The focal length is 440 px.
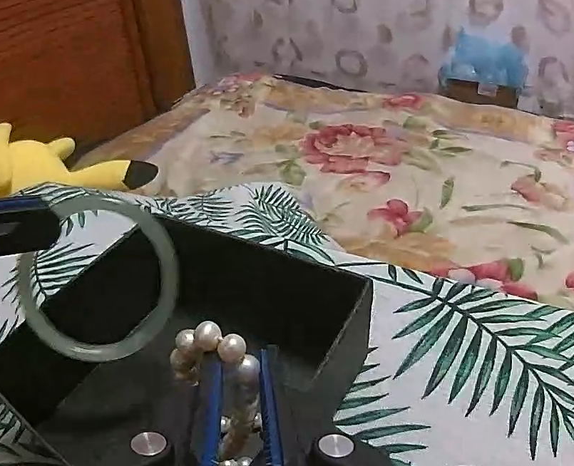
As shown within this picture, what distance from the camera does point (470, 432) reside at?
0.171m

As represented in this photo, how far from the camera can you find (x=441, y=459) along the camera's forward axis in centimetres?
16.4

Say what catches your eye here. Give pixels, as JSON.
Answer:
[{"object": "bangle", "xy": [101, 348]}, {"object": "pearl strand", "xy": [212, 338]}, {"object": "box", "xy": [336, 320]}]

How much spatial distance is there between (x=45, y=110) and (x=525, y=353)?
1.147m

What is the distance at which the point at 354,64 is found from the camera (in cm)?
194.3

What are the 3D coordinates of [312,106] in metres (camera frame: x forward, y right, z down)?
(1.280, 0.081, -0.378)

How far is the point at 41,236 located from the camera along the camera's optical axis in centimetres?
15.7

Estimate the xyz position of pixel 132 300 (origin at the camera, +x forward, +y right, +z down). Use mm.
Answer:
(229, -84, 37)

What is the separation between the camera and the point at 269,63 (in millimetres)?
2114

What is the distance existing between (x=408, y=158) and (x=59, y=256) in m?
0.840

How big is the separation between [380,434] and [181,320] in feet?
0.415

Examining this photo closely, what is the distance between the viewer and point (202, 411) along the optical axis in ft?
0.290

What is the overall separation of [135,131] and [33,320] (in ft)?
3.394

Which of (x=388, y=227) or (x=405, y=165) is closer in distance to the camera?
(x=388, y=227)

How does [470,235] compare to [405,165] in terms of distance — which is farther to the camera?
[405,165]

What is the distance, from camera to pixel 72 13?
97.8cm

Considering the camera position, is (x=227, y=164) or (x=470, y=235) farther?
(x=227, y=164)

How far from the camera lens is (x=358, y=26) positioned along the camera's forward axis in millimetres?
1827
